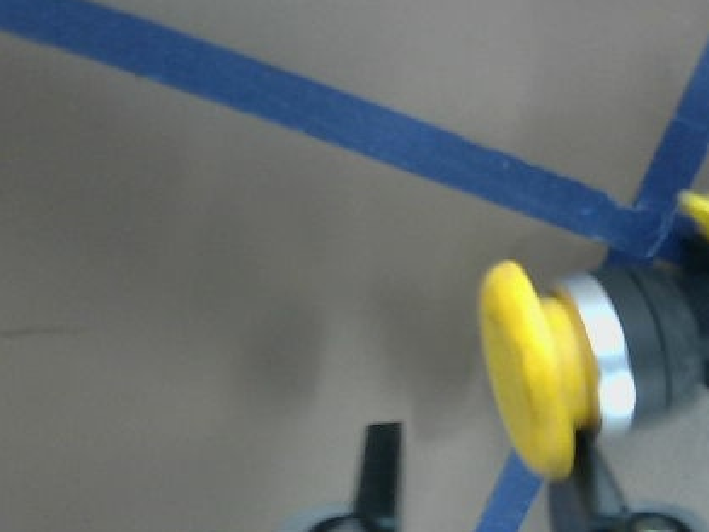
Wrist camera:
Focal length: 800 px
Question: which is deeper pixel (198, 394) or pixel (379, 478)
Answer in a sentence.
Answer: It's pixel (198, 394).

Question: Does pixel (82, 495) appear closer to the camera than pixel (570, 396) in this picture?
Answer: nope

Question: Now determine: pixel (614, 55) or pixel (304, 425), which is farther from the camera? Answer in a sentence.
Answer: My answer is pixel (304, 425).

